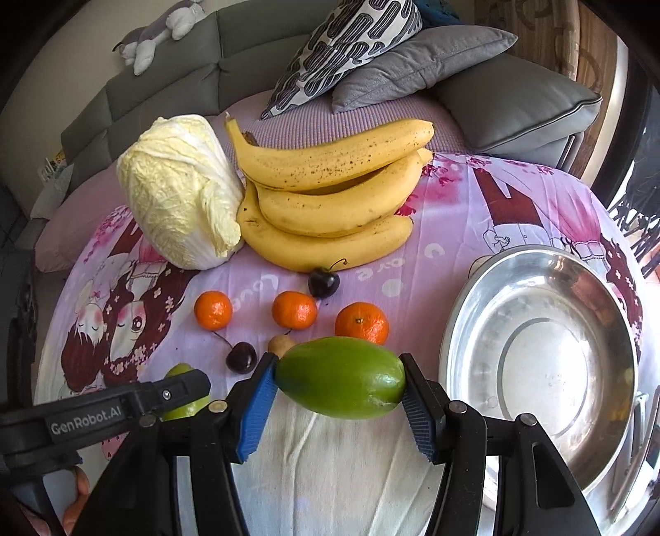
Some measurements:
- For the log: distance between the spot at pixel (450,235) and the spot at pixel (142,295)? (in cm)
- The estimated distance from the spot at pixel (142,295) to the spot at pixel (450,235) is 41.5 cm.
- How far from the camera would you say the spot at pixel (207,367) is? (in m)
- From the lens, the spot at pixel (207,367) is about 0.228 m away.
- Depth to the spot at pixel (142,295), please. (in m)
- Seen from the camera, the spot at pixel (142,295) lies at a depth of 0.290 m.
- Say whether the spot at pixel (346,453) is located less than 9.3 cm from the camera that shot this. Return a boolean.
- False
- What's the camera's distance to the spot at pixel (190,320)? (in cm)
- The distance from the camera to the spot at pixel (190,320) is 25.8 cm.
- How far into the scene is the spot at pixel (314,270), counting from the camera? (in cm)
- The spot at pixel (314,270) is at a depth of 24.5 cm.
